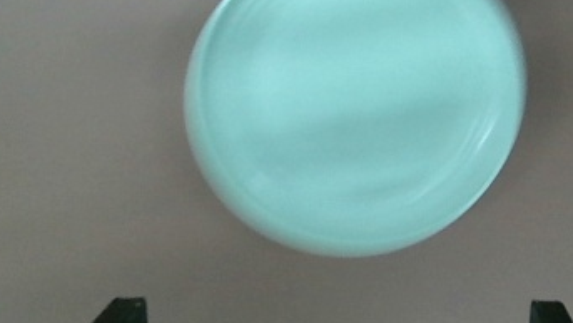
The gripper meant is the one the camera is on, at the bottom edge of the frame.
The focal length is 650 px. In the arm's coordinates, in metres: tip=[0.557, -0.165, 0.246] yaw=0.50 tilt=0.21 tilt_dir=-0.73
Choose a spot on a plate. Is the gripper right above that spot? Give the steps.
Plate: pixel (354, 91)
Where the gripper would land: (334, 56)
Offset right in the picture ≈ 0.013 m
Offset up in the picture ≈ -0.023 m
Picture right, in the arm's axes = (cos(yaw), sin(yaw)) = (cos(0.50), sin(0.50)) = (0.878, 0.479)
Picture up, in the arm's axes = (-sin(yaw), cos(yaw)) = (-0.479, 0.878)
Move = offset right · picture right + offset up · picture up = 0.013 · (0.878, 0.479) + (-0.023) · (-0.479, 0.878) = (0.022, -0.014) m
Goal = tip + move = (0.557, -0.165) + (0.022, -0.014) = (0.579, -0.179) m
Distance to move = √(0.022² + (-0.014)²) = 0.026 m
Lined up (within 0.02 m)? 0.026 ≥ 0.02, so no
